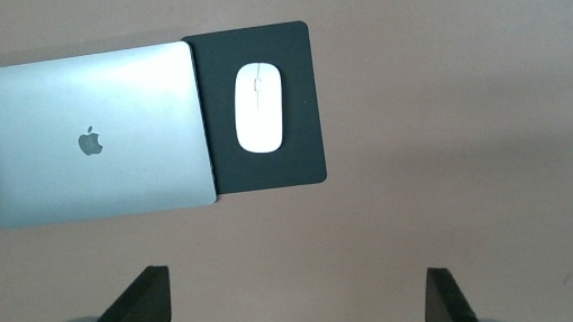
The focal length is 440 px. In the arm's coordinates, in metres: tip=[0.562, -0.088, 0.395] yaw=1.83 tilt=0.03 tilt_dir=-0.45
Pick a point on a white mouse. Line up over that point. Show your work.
White mouse: at (258, 107)
Spot straight below the gripper: (323, 139)
Gap right in the picture: about -0.078 m
Gap up in the picture: about 0.045 m
Picture right, in the arm's axes = (cos(yaw), sin(yaw)) = (cos(1.83), sin(1.83)) = (-0.256, 0.967)
Picture up, in the arm's axes = (-sin(yaw), cos(yaw)) = (-0.967, -0.256)
Move = gap right * picture right + gap up * picture up = -0.078 * (-0.256, 0.967) + 0.045 * (-0.967, -0.256) = (-0.024, -0.087) m
Target = tip + move = (0.562, -0.088) + (-0.024, -0.087) = (0.538, -0.175) m
Length of the move = sqrt((-0.024)^2 + (-0.087)^2) = 0.090 m
Lined up to begin with (within 0.02 m)? 0.090 >= 0.02, so no
